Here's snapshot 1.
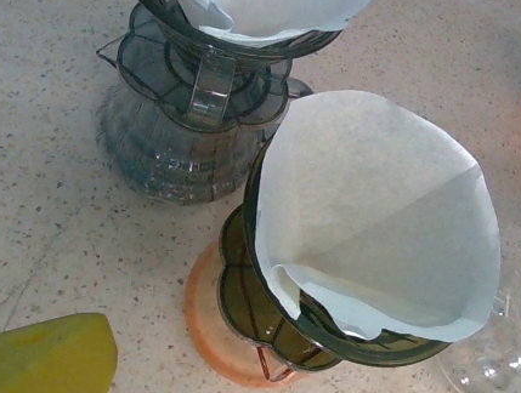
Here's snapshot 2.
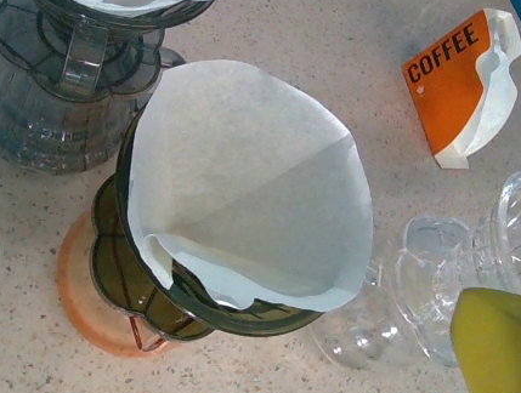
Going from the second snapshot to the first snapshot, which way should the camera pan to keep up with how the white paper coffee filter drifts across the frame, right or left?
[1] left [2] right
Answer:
[2] right
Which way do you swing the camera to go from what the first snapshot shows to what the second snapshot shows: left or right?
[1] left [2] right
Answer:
[2] right
